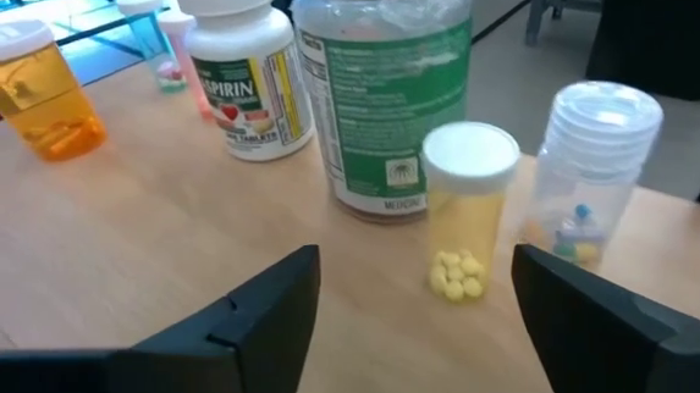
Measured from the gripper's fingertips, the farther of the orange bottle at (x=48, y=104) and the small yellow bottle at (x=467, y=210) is the orange bottle.
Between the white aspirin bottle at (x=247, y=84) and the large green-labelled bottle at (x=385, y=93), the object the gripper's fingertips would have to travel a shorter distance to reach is the large green-labelled bottle.
